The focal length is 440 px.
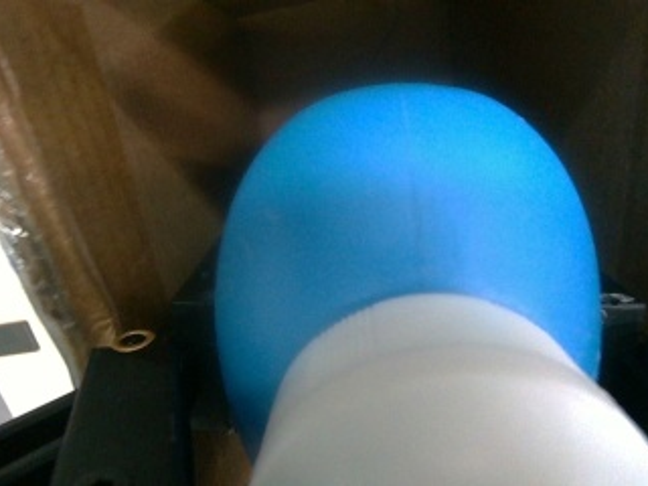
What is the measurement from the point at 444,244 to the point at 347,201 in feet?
0.052

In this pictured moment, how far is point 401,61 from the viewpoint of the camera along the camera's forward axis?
0.199 meters

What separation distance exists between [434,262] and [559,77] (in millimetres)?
74

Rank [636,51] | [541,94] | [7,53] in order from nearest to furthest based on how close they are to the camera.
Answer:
[7,53], [636,51], [541,94]

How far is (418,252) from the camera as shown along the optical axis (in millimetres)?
65

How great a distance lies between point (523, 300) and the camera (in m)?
0.066

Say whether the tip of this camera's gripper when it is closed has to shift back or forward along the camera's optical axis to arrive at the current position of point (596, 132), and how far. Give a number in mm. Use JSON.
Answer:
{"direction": "back", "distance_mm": 19}

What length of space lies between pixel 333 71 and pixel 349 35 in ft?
0.056

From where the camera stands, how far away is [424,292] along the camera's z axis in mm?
64

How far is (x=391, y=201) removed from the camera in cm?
6.6

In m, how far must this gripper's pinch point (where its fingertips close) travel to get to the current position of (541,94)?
0.066

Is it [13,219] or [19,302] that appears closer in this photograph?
[13,219]

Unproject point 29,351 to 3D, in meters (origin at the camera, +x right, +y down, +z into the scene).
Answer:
(-0.179, 0.066, 0.274)

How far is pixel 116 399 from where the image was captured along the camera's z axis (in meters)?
0.064

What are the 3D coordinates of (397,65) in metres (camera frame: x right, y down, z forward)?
(0.034, -0.081, 0.200)

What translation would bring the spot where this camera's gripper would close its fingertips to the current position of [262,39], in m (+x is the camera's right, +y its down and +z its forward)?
(-0.042, -0.099, 0.085)

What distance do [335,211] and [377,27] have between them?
0.520ft

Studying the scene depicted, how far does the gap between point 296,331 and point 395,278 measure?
0.057 feet

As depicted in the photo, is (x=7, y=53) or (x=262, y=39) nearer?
(x=7, y=53)

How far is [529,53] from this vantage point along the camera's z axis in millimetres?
122

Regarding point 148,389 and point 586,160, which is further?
point 586,160

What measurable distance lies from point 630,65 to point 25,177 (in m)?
0.100

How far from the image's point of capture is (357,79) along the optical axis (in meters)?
0.202

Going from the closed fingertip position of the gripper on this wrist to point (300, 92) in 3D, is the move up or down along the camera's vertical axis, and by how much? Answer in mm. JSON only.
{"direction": "up", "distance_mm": 78}

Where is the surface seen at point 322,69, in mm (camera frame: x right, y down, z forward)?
(0, -79, 202)

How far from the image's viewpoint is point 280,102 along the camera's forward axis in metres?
0.207

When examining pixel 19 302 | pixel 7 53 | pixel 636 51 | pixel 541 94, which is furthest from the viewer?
pixel 19 302
